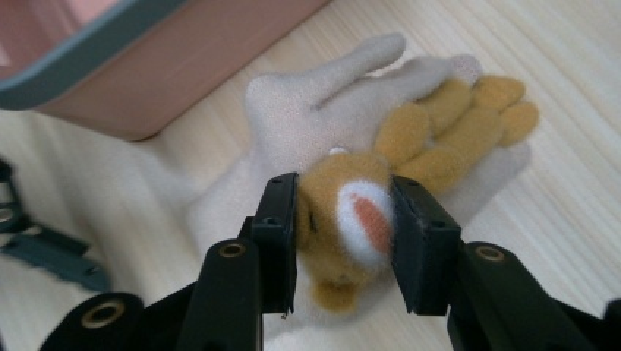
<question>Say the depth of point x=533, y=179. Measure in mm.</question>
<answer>177 mm.</answer>
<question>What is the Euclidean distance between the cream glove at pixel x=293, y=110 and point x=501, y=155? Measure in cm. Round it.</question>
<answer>It's about 7 cm.</answer>
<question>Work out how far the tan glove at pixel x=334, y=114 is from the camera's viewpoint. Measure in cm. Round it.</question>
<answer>Close to 10 cm.</answer>
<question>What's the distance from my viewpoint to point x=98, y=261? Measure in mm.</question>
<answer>I'd say 202 mm.</answer>
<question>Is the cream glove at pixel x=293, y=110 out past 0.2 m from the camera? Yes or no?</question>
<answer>no</answer>
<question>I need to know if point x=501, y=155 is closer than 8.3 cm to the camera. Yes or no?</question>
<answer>no</answer>
